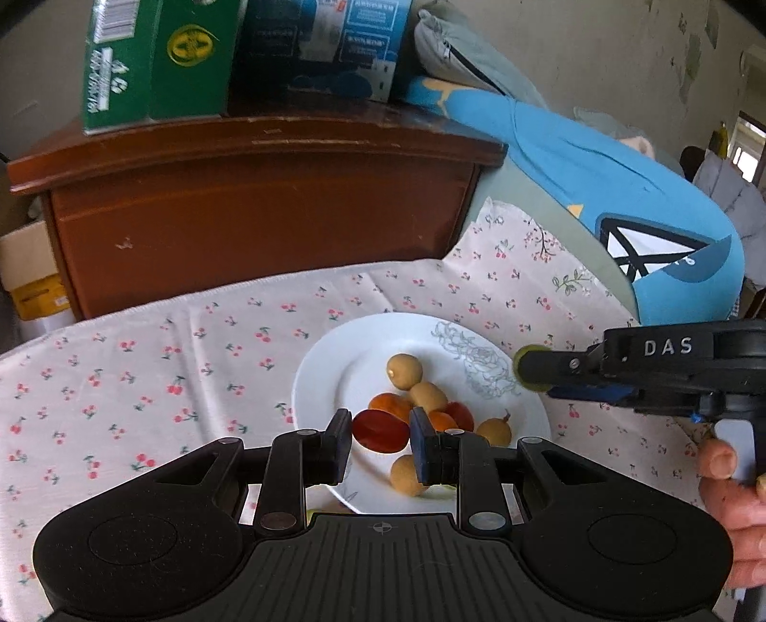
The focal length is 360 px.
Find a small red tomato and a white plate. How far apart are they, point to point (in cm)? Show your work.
Small red tomato: pixel (376, 430), depth ≈ 14.9 cm
White plate: pixel (341, 372), depth ≈ 27.4 cm
Offset across the image ≈ 3.2 cm
Depth offset = 27.4 - 14.9 = 12.5 cm
Distance = √(offset across the image² + depth offset²) = √(3.2² + 12.5²) = 12.9 cm
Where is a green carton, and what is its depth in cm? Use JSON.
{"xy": [147, 85], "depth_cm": 16.1}
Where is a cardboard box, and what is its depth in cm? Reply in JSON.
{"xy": [320, 46], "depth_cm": 37.9}
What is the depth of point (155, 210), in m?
0.23
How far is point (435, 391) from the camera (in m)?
0.25
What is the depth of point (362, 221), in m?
0.36
